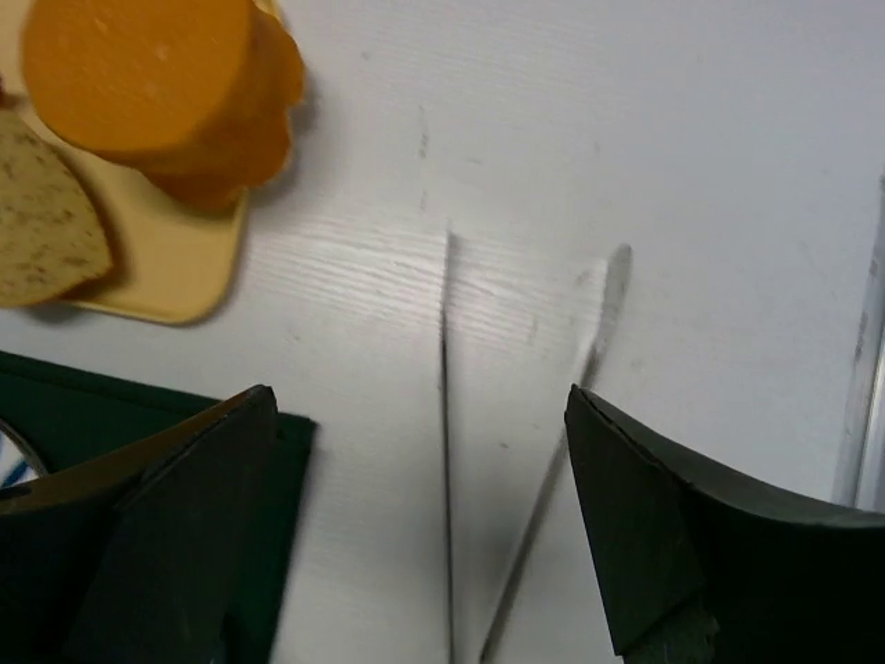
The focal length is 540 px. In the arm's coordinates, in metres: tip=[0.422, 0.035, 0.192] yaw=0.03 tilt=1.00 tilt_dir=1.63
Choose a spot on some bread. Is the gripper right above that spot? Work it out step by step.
Bread: pixel (53, 242)
Spot straight below the gripper: (447, 400)
Error right in the image ≈ -0.223 m
Error up in the image ≈ 0.088 m
Image right, in the arm's axes = (cos(yaw), sin(yaw)) = (cos(0.03), sin(0.03)) = (1.000, 0.030)
Image up, in the arm's axes = (-sin(yaw), cos(yaw)) = (-0.030, 1.000)
Move = error right * image right + error up * image up = -0.223 * (1.000, 0.030) + 0.088 * (-0.030, 1.000) = (-0.226, 0.081) m
Target = tip + move = (0.422, 0.035) + (-0.226, 0.081) = (0.196, 0.116) m
Distance to move = sqrt((-0.226)^2 + 0.081^2) = 0.240 m
Lined up (within 0.02 m)? 0.240 >= 0.02, so no
